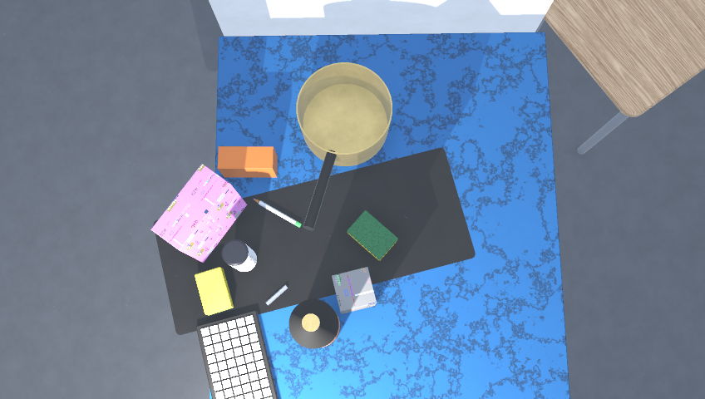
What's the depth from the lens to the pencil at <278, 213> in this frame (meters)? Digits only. 1.55
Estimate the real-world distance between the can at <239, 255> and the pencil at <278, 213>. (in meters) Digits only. 0.18
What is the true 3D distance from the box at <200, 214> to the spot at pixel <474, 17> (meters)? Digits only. 0.81
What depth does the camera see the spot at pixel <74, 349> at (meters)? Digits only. 2.35
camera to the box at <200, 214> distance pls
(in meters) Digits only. 1.34
